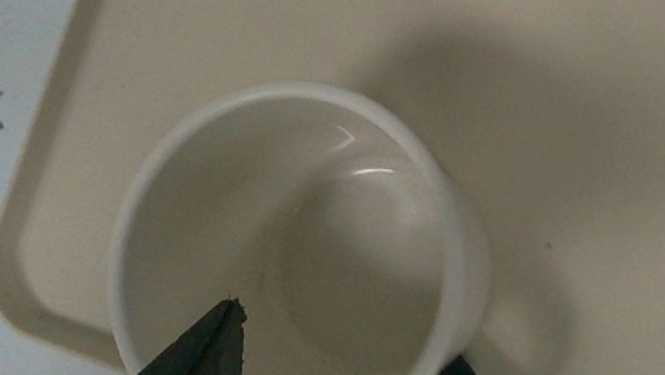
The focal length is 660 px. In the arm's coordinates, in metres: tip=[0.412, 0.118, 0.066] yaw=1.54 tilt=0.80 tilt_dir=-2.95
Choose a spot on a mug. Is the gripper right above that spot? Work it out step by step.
Mug: pixel (292, 201)
Where the gripper would land: (538, 316)
Error right in the image: about -0.090 m
Error up in the image: about 0.040 m
Image right, in the arm's axes = (cos(yaw), sin(yaw)) = (cos(1.54), sin(1.54)) = (0.031, 1.000)
Image up, in the arm's axes = (-sin(yaw), cos(yaw)) = (-1.000, 0.031)
Move = error right * image right + error up * image up = -0.090 * (0.031, 1.000) + 0.040 * (-1.000, 0.031) = (-0.043, -0.089) m
New position = tip + move = (0.412, 0.118) + (-0.043, -0.089) = (0.369, 0.029) m
Length of the move = sqrt((-0.043)^2 + (-0.089)^2) = 0.099 m
Lined up (within 0.02 m)? 0.099 >= 0.02, so no
